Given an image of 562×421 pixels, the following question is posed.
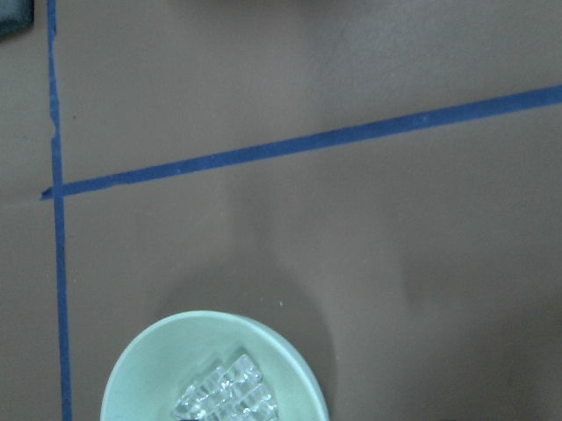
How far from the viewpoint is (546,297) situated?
8.51 inches

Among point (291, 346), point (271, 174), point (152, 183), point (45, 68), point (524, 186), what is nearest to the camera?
point (524, 186)

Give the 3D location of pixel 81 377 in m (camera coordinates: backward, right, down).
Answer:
(-0.304, -0.151, 0.127)

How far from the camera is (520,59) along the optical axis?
0.229 m

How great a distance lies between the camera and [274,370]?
0.244 meters

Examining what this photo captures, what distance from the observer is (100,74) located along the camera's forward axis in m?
0.320

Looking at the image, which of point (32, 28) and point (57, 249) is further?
point (32, 28)

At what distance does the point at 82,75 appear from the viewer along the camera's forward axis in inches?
12.84

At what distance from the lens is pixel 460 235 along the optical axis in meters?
0.232

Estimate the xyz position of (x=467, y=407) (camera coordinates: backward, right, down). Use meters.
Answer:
(-0.223, 0.102, 0.110)

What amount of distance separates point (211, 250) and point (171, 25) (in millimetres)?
170

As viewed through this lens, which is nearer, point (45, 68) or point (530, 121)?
point (530, 121)

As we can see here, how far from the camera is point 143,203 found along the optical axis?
29.9cm

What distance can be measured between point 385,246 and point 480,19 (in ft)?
0.472

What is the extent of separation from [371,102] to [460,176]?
70 mm

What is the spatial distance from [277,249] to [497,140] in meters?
0.145

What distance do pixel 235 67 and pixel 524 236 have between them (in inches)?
8.26

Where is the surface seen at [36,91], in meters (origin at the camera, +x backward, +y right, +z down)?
(-0.342, -0.208, -0.100)

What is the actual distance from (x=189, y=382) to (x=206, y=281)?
65 mm

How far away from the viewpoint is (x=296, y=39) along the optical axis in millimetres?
271

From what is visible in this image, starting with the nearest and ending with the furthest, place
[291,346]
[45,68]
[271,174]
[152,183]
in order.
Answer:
[291,346] → [271,174] → [152,183] → [45,68]

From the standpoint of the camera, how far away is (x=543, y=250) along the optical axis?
218 mm

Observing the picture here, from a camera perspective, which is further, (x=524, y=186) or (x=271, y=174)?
(x=271, y=174)
